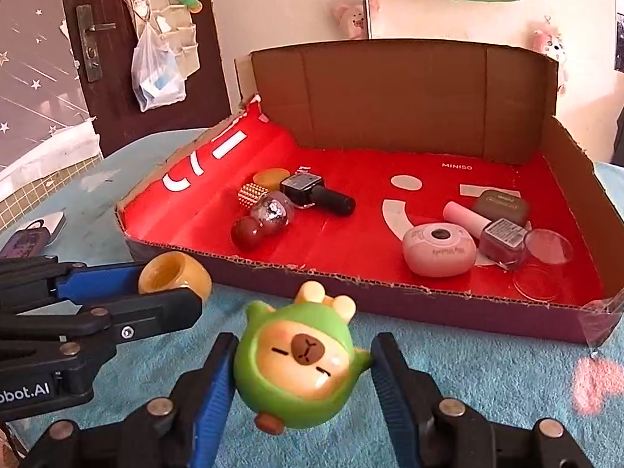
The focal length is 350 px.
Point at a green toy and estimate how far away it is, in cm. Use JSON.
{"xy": [298, 364], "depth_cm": 9.5}
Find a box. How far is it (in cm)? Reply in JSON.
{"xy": [462, 118], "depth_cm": 33.8}
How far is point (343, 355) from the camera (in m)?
0.101
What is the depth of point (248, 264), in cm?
20.5
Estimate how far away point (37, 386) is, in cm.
7.0
